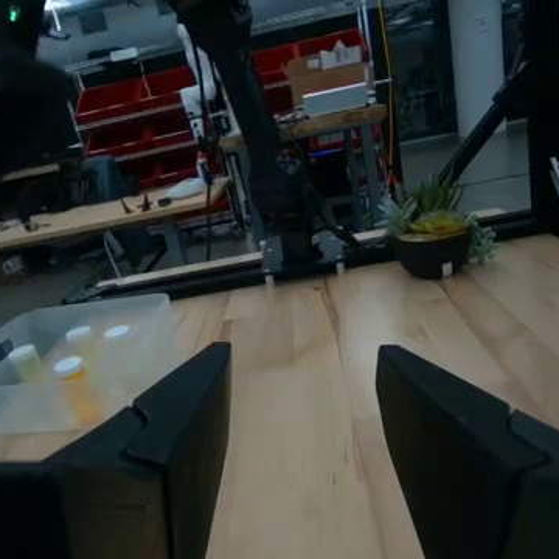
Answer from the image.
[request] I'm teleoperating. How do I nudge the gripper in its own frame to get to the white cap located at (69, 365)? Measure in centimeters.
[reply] 19.5 cm left, 17.3 cm down, 31.3 cm forward.
